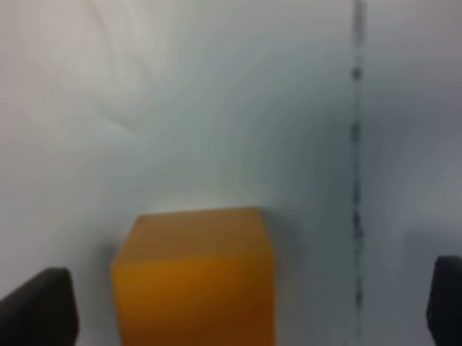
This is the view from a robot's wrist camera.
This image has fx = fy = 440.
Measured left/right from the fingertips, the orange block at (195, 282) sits 1.3 cm left.
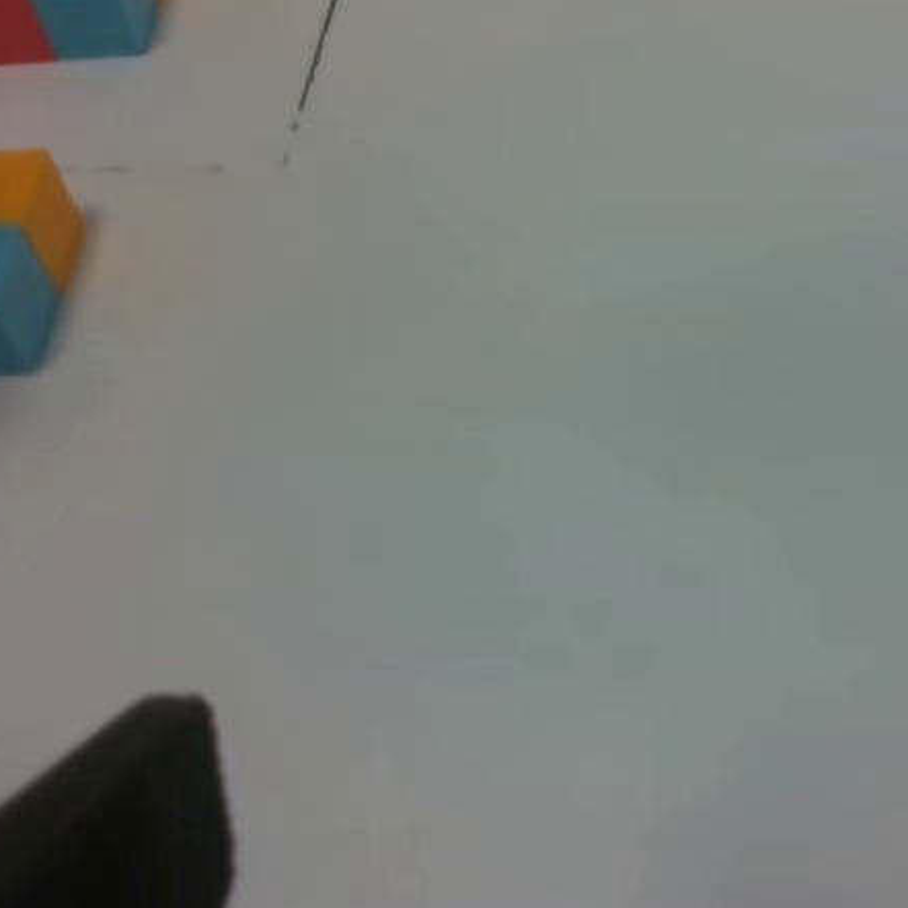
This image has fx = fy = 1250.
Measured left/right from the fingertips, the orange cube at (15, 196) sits 19.4 cm left.
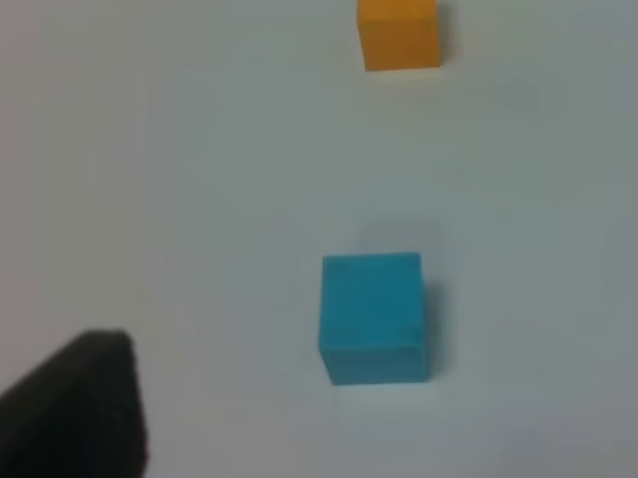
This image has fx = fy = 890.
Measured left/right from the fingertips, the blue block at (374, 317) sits 1.3 cm left.
